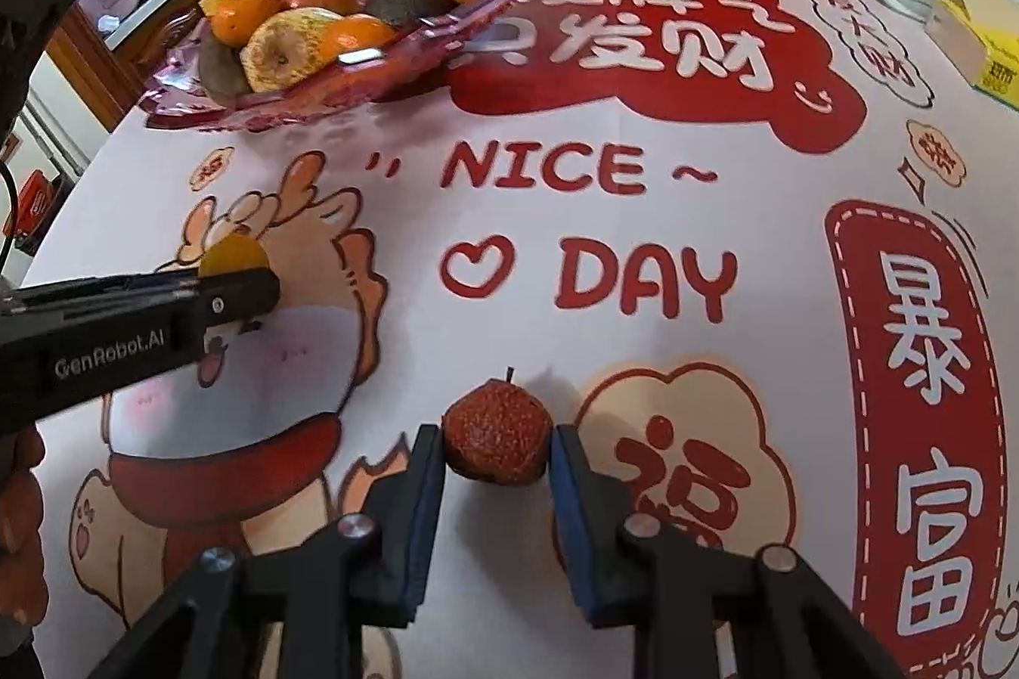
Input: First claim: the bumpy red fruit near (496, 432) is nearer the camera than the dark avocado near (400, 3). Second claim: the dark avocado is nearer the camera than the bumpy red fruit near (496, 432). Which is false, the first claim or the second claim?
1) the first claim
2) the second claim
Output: 2
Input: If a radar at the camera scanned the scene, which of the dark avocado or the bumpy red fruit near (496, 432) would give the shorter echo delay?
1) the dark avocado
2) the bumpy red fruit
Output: 2
